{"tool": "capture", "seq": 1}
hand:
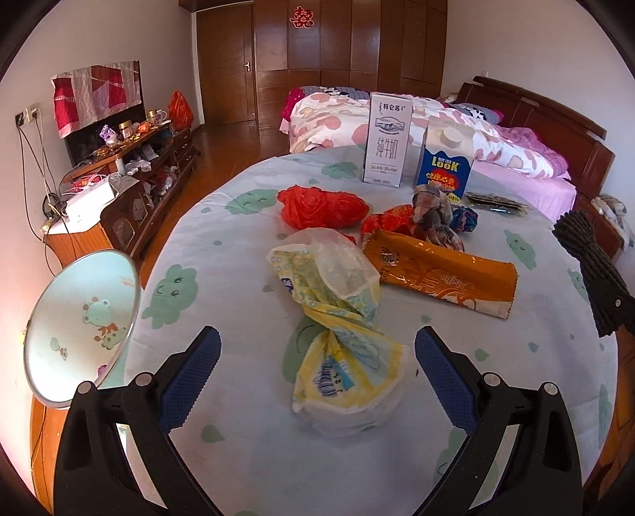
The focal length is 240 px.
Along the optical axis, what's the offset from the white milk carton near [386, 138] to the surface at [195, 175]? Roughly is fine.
approximately 151 centimeters
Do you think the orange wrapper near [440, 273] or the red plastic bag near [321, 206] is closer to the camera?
the orange wrapper
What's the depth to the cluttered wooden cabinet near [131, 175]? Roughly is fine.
approximately 91 centimeters
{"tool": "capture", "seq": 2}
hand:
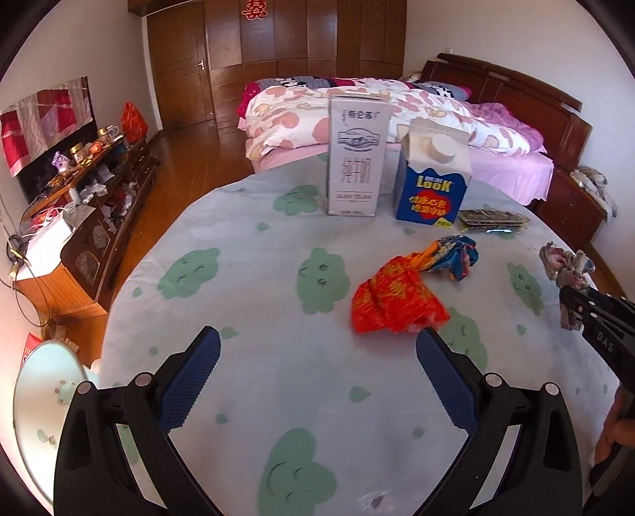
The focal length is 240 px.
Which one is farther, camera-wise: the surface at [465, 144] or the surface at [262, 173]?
the surface at [262, 173]
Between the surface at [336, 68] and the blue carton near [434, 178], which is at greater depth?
the surface at [336, 68]
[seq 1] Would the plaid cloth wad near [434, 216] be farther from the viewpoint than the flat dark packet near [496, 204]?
no
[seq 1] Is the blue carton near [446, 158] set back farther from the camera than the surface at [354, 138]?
no
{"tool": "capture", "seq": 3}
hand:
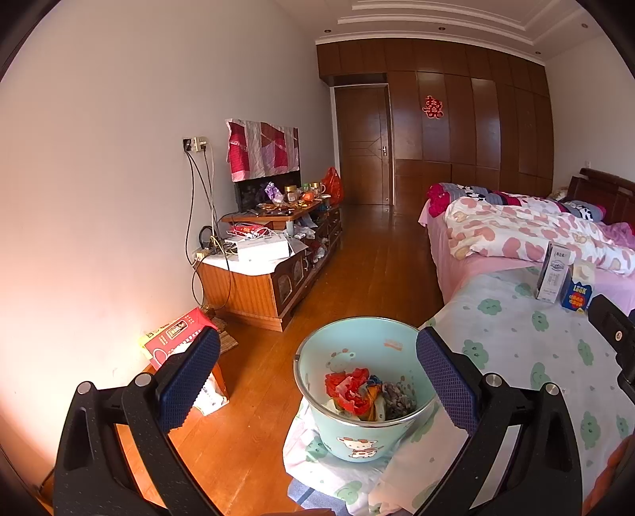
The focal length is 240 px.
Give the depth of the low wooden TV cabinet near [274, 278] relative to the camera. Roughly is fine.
approximately 116 centimeters
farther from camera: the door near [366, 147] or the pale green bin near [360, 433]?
the door
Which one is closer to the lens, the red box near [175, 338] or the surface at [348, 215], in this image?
the red box near [175, 338]
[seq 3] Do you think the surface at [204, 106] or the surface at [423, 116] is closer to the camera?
the surface at [204, 106]
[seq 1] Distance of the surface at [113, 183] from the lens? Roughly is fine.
approximately 79 centimeters
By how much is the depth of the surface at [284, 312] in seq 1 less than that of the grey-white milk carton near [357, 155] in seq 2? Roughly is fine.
4 centimeters
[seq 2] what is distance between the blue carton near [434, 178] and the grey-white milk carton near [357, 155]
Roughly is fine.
approximately 8 centimeters
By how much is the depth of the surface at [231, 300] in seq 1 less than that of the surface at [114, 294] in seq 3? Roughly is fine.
58 centimeters
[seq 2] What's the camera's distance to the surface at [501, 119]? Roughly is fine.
approximately 115 centimeters
